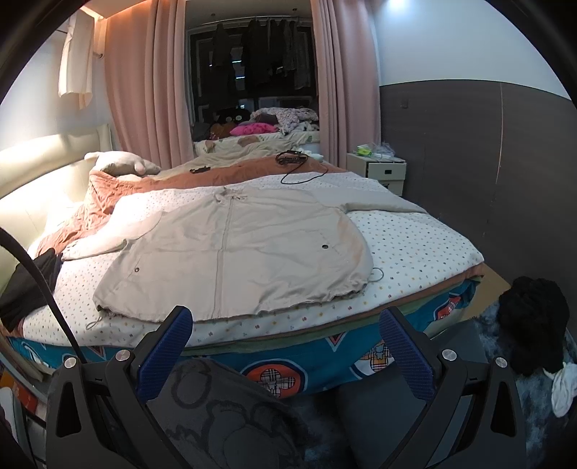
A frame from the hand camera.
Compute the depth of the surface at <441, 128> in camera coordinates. 48.5 inches
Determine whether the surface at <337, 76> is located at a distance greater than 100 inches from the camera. no
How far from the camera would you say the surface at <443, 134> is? 48.4 inches
